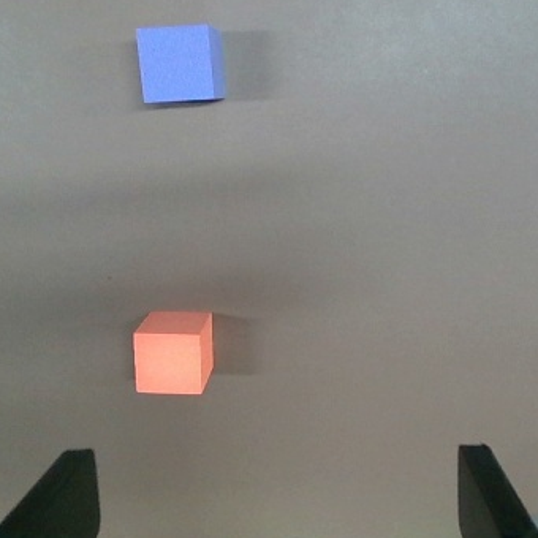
forward distance from the jaw tips along the tool axis to the blue block: 359mm
vertical TCP jog to the blue block in wrist frame: up 165mm
the blue block sideways distance from gripper: left 100mm
